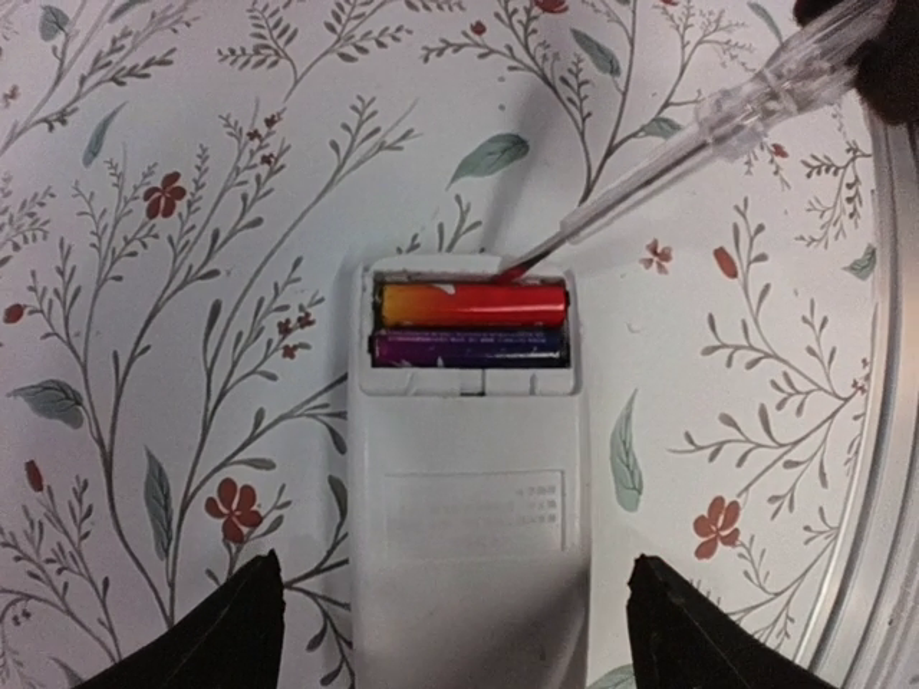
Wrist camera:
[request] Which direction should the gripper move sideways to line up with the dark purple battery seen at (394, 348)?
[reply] left
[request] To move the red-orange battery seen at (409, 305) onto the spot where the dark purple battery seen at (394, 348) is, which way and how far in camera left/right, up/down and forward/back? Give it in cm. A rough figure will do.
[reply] left: 0 cm; down: 1 cm; back: 0 cm
